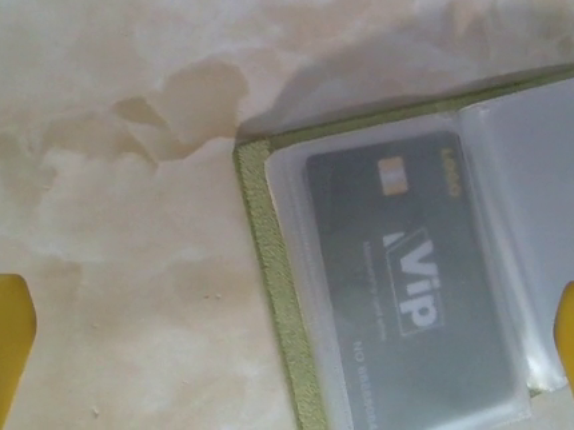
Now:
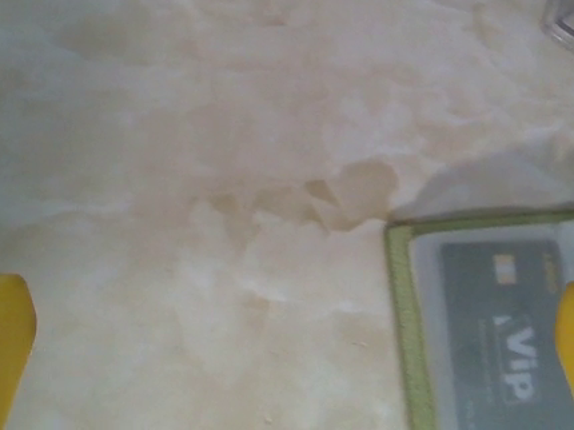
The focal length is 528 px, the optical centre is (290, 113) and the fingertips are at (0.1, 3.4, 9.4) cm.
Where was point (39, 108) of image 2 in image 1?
out of view
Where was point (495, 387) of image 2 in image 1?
[389, 319]
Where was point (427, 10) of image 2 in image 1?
out of view
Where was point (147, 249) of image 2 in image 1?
out of view
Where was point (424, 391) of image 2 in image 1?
[299, 338]
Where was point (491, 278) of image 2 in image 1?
[376, 190]
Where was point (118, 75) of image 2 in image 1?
out of view
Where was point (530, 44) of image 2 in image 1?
out of view
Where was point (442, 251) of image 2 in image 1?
[310, 166]
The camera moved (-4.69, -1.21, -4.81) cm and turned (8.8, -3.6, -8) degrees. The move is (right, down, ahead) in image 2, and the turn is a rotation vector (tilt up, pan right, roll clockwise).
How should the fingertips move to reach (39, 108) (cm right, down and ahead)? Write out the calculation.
Same point in image 1: out of view, so can't triangulate
Depth by eye ~ 17.8 cm
Right of the camera = (x - centre x) * depth / focal length = (39 - 290) * 17.8 / 528 = -8.5 cm
Down from the camera = (y - centre y) * depth / focal length = (108 - 113) * 17.8 / 528 = -0.2 cm
From the fingertips = (right, down, depth) - fingertips = (-8.5, -0.2, 17.8) - (0.1, 3.4, 9.4) = (-8.6, -3.6, 8.4) cm
If I closed now, would that point be between the fingertips? no
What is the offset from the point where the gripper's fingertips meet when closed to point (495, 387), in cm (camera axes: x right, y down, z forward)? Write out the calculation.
Same point in image 1: (389, 319)
Lens distortion: small
Without the rotation = (389, 319) rotated by (-8.8, 3.6, 8) degrees = (394, 438)
Disparity in x = 394 - 495 = -101 px
Pixels from centre = 394 - 290 = 104 px
Depth = (focal length * move right - pixels from centre * move ahead) / disparity = (528 * (-4.69) - 104 * (-4.81)) / (-101) = (-2476.32 - (-500.24)) / (-101) = -1976.08 / (-101) = 19.6 cm
Right of the camera ~ 7.8 cm
Down from the camera ~ 10.3 cm
From the fingertips = (right, down, depth) - fingertips = (7.8, 10.3, 19.6) - (0.1, 3.4, 9.4) = (7.7, 6.9, 10.2) cm
If I closed now, would that point be between the fingertips? no
